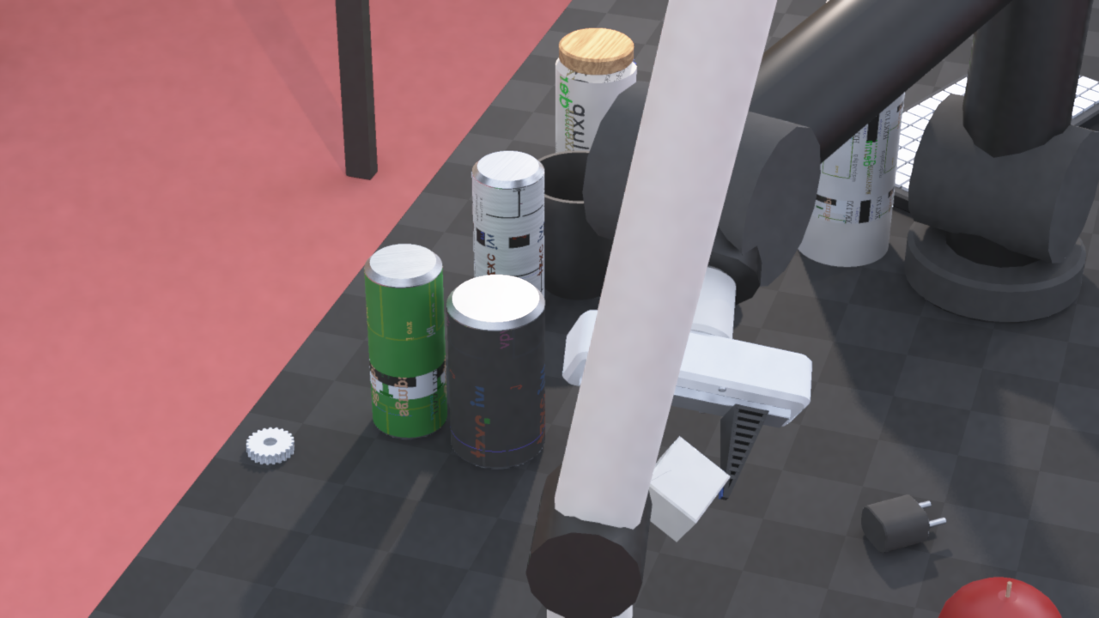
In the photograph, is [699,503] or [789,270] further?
[789,270]

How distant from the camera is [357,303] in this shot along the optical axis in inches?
62.60

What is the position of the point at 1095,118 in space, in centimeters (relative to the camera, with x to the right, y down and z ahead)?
(48.8, -17.0, 183.0)

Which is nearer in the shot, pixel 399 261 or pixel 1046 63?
pixel 399 261

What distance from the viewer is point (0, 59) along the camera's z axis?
13.389ft

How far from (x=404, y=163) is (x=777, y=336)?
7.331ft

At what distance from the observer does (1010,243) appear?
5.069 ft

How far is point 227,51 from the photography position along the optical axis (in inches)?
161.97

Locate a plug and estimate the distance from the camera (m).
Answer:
(897,523), 1.327 m

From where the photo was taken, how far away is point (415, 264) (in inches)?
54.46

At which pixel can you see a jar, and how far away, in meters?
(589, 83), 1.696 meters

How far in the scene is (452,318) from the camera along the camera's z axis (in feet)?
4.464

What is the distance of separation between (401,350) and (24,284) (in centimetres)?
212.7

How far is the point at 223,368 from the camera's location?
10.412ft

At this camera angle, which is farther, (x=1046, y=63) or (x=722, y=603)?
(x=1046, y=63)

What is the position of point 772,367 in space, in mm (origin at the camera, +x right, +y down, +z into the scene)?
(134, 35, 1230)

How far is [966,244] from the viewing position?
157.3 cm

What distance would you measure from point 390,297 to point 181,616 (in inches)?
9.92

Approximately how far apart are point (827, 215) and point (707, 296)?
40.4 cm
